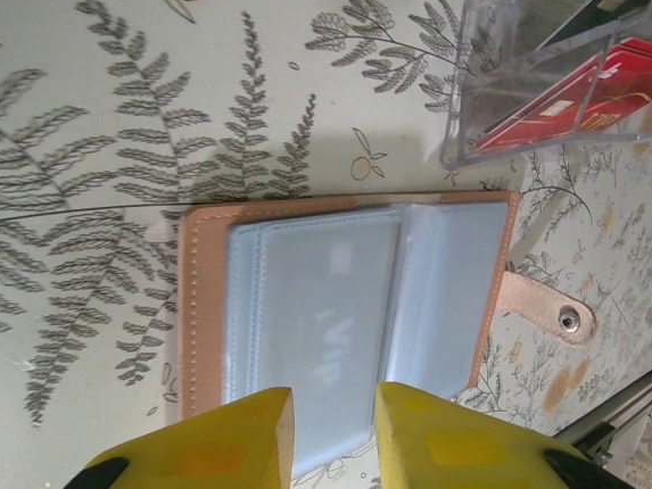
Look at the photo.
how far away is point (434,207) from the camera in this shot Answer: about 16.2 cm
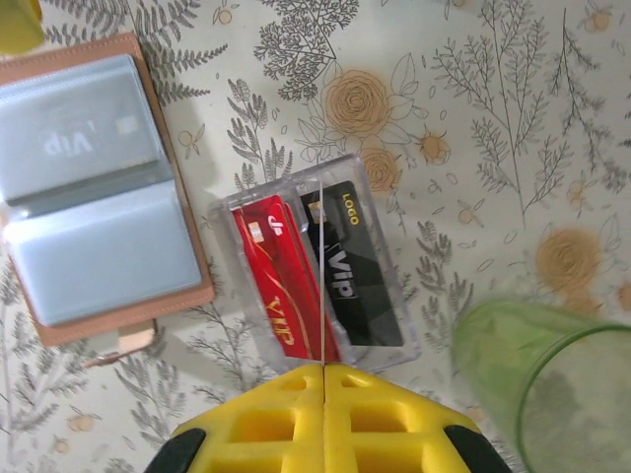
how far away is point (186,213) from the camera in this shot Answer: about 22.4 cm
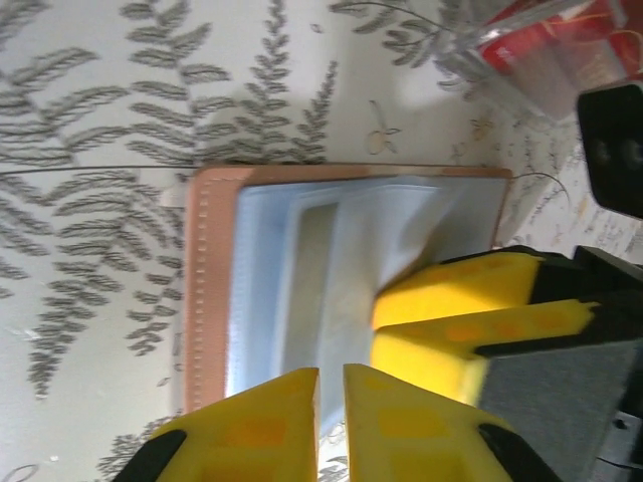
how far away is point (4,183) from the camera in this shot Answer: about 7.2 cm
